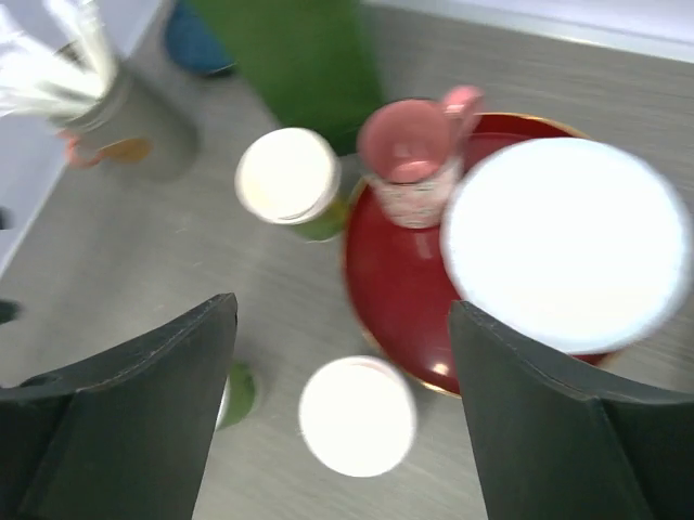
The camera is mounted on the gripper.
<question>Give the depth of pixel <24, 164> relative to the camera. Give it in m. Round it. Number only.</question>
<answer>0.65</answer>
<question>What's the distance from my viewpoint to pixel <437, 143>? Give it in m. Round it. Number only.</question>
<answer>0.37</answer>
<question>Are the camera and pixel <386, 296> more than 0.78 meters apart?</question>
<answer>No.</answer>
<question>Now find how far the lidded cup at <358, 417> is from pixel <48, 284>. Give it in m. Round it. Number only.</question>
<answer>0.50</answer>
<question>Tell me the distance from the camera to the lidded cup at <358, 417>. Give it in m. Round it. Number only.</question>
<answer>0.32</answer>
<question>Could you tell me how far apart pixel <24, 164> and pixel <16, 377> really are? Give it in m. Round it. Number only.</question>
<answer>0.32</answer>
